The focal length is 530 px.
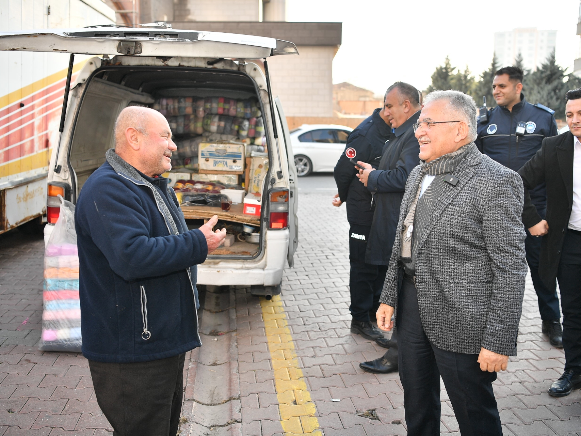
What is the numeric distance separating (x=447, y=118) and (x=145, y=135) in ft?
4.25

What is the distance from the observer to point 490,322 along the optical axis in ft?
7.28

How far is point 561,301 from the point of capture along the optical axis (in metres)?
3.43

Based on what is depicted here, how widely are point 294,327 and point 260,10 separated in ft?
80.1

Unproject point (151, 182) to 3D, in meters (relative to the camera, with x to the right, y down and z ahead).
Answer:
(-0.59, -0.15, 2.28)

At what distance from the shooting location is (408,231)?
8.27 ft

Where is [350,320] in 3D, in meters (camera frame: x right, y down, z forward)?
(0.54, 0.93, 4.82)

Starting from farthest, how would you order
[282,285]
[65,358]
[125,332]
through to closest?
[282,285] → [65,358] → [125,332]

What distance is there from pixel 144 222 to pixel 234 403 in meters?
1.76

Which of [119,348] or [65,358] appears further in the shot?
[65,358]

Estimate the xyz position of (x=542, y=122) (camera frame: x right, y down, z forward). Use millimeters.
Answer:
(2160, -821, 4488)

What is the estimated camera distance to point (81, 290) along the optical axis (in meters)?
2.20

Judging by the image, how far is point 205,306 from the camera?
17.5 feet

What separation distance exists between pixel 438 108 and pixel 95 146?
13.4 feet

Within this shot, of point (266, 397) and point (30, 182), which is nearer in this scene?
point (266, 397)

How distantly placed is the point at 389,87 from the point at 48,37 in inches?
93.7

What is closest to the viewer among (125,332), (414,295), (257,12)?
(125,332)

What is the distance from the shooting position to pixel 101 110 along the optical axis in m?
5.34

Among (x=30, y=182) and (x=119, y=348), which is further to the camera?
(x=30, y=182)

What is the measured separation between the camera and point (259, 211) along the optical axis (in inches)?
200

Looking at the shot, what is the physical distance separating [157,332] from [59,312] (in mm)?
2113

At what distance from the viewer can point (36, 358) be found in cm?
387

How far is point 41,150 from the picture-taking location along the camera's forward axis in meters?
6.84
